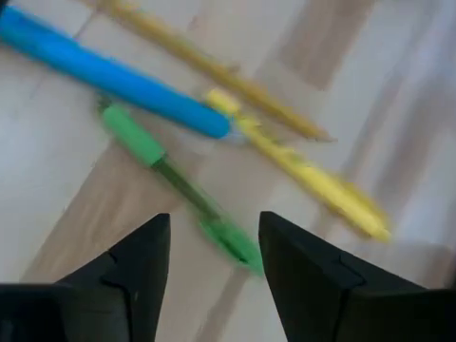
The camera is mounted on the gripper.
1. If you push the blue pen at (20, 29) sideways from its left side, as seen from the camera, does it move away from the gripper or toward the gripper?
toward the gripper
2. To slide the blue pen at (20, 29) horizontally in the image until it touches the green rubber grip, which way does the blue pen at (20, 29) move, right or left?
right
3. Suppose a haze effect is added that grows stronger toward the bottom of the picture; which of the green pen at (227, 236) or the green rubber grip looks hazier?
the green pen
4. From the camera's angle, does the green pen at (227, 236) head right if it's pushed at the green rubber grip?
no
